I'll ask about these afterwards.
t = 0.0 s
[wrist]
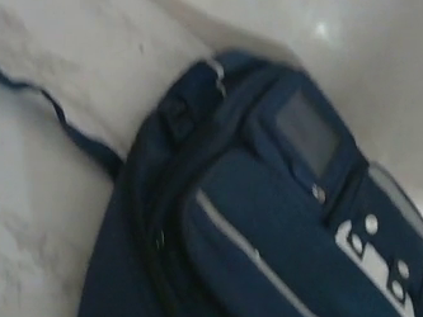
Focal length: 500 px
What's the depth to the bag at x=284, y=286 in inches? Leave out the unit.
13.5
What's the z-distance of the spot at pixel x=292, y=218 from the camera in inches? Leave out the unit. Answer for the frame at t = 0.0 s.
15.8
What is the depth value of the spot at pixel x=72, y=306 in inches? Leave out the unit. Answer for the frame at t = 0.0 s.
11.6
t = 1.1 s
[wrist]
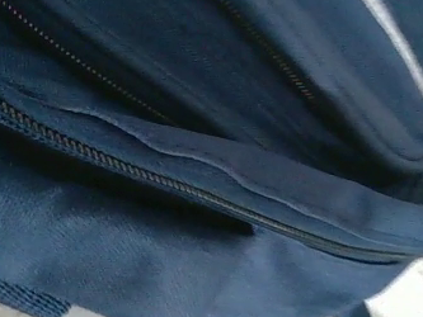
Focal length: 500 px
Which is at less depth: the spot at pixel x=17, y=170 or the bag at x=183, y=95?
spot at pixel x=17, y=170
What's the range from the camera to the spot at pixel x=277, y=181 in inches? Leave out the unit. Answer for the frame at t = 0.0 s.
16.4
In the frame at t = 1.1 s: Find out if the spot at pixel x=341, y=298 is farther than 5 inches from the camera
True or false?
true
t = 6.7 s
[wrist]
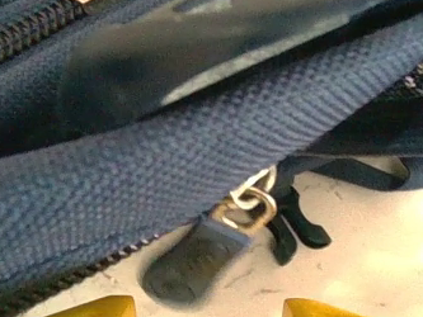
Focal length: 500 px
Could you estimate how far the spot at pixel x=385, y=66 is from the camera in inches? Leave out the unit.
2.5
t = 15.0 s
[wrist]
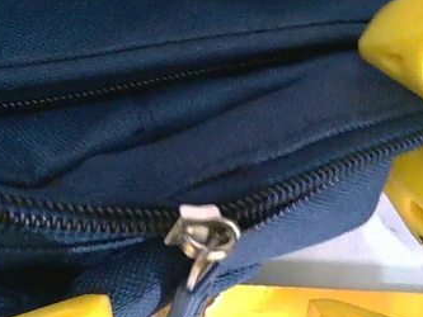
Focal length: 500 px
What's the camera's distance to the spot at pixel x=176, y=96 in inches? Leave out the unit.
4.5
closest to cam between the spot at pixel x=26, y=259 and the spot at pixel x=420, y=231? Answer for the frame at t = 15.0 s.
spot at pixel x=26, y=259
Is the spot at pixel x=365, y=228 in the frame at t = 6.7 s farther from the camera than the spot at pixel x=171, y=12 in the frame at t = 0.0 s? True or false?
false
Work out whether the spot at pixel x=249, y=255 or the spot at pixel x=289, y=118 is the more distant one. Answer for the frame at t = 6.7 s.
spot at pixel x=249, y=255
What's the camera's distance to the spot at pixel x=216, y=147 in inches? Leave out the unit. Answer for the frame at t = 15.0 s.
4.1
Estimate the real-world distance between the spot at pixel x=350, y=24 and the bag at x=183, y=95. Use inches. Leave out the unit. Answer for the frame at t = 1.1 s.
2.7
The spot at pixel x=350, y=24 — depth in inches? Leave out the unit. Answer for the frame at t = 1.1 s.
6.5
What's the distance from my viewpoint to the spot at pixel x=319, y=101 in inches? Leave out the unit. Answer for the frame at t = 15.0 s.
4.3
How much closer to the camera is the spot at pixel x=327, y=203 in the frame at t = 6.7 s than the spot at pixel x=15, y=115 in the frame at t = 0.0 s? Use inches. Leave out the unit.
3.3
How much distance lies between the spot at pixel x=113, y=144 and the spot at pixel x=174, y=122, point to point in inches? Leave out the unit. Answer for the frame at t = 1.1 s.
1.5
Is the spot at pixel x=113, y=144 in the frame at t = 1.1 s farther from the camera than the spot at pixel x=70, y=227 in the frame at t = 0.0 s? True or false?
false
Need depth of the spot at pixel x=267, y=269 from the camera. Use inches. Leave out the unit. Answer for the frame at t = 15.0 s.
7.1
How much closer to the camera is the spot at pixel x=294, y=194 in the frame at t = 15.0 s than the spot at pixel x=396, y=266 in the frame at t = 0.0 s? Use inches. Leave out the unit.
15.6
